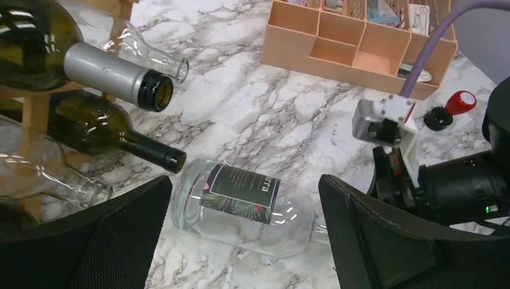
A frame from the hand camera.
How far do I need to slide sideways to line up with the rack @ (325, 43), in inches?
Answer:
Right 5.1 in
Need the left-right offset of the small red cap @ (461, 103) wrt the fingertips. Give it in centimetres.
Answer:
Right 33.7 cm
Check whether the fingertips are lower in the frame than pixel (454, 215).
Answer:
No
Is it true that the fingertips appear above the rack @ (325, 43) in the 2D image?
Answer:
No
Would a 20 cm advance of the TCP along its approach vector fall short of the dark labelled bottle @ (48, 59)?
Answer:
No
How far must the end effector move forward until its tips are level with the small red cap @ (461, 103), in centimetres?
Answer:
23.5 cm
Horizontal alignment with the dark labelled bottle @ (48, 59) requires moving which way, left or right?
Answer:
Left
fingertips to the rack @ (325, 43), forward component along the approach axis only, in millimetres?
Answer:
353 mm
